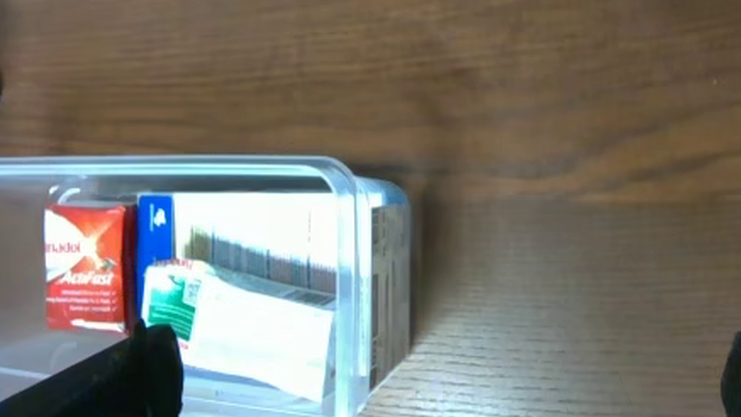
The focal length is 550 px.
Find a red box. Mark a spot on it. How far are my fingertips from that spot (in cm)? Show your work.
Where the fingertips would meet: at (450, 374), depth ≈ 9.5 cm
Red box: at (89, 231), depth ≈ 32.8 cm
Forward = object depth - fingertip depth = 32.8 - 9.5 = 23.3 cm
Right of the fingertips ≈ -21.7 cm
Down from the fingertips ≈ 0.1 cm
Distance = √(forward² + right² + down²) = √(23.3² + (-21.7)² + 0.1²) = 31.8 cm
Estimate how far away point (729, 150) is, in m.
0.277
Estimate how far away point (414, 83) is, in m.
0.330
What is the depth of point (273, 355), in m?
0.287
